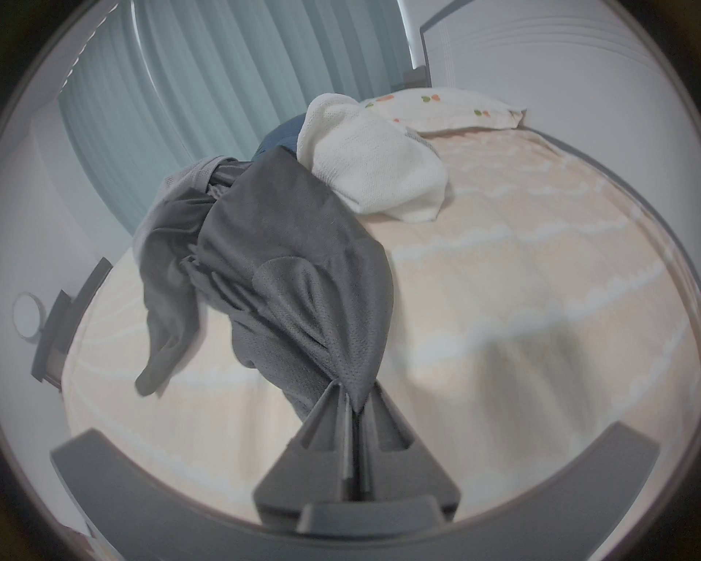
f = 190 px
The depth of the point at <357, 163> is 0.142m.
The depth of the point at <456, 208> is 0.154m.
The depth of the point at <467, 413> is 0.065m.
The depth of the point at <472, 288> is 0.104m.
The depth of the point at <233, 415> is 0.089m.
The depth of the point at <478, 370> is 0.075m.
